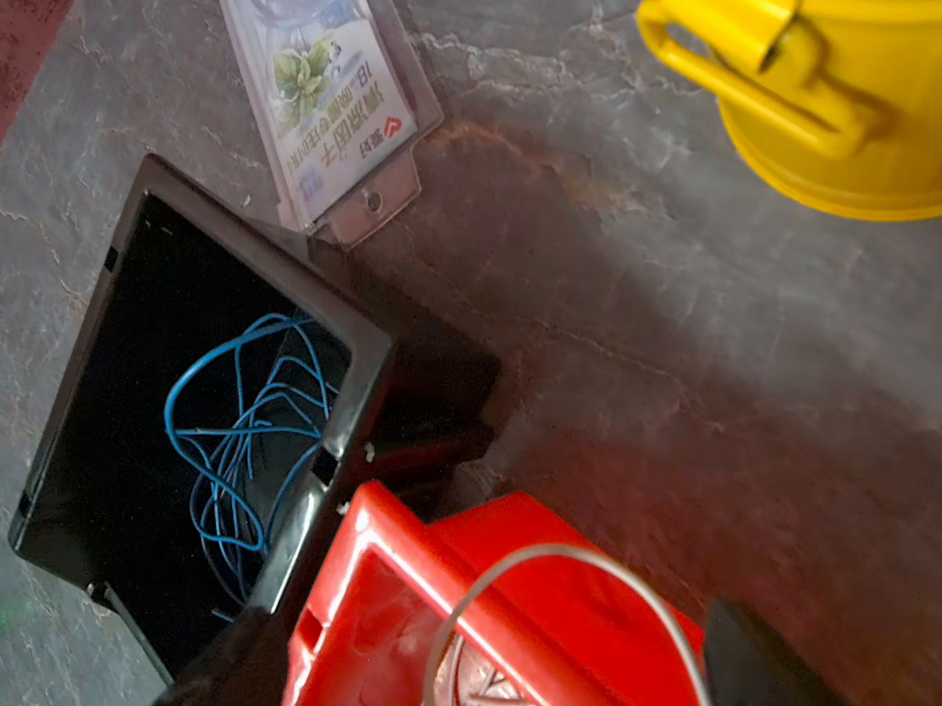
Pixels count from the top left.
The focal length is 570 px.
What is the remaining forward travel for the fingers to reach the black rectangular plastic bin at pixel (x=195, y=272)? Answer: 12.7 cm
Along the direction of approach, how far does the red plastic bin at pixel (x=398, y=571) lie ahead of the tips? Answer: 2.6 cm
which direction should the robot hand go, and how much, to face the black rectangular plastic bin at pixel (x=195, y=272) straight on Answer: left by 10.6 cm and up by 0.9 cm
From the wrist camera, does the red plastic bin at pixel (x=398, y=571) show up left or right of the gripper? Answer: left
